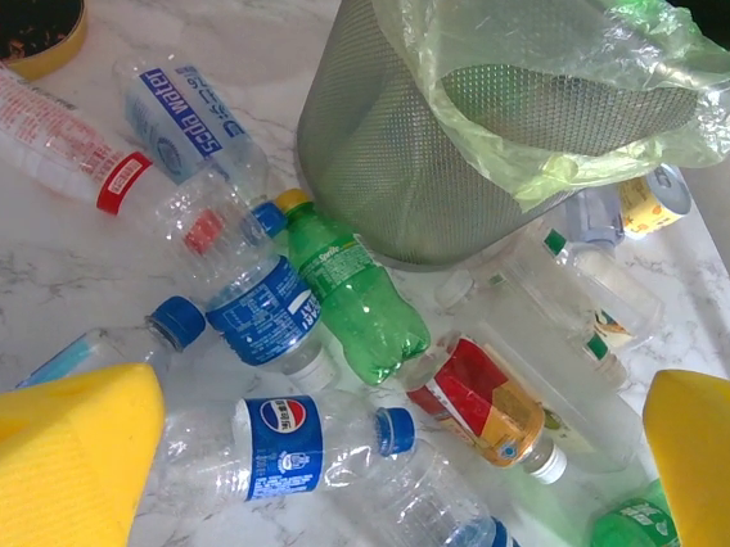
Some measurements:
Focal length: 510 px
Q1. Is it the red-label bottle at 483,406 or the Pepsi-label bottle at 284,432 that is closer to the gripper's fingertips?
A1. The Pepsi-label bottle.

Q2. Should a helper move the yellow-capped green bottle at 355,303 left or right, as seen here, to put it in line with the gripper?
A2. Right.

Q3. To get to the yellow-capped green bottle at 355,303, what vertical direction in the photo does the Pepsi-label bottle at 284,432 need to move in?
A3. Up.

